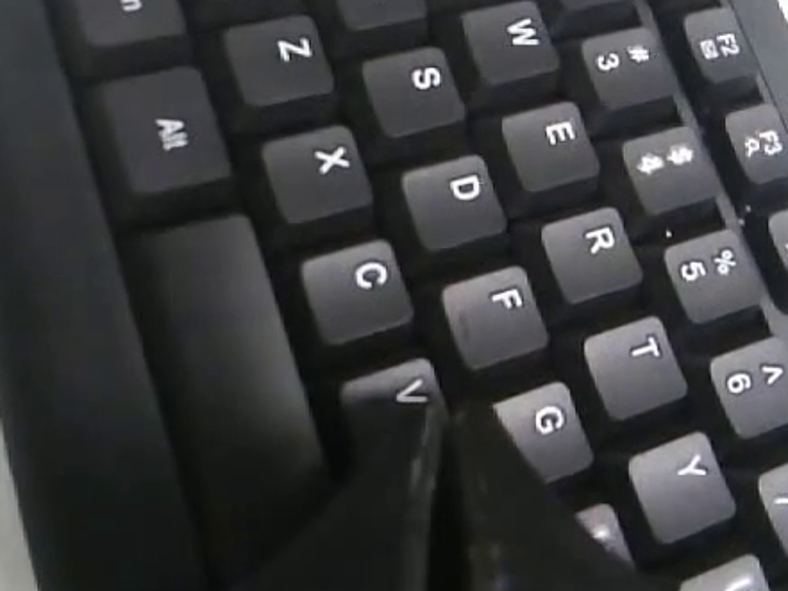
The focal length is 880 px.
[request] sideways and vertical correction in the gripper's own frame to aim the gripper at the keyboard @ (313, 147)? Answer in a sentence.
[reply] In the gripper's frame, pointing the fingers straight at the keyboard @ (313, 147) calls for a shift of 19 mm left and 44 mm up.
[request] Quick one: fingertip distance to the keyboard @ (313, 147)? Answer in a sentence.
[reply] The Euclidean distance from the gripper fingertips to the keyboard is 57 mm.
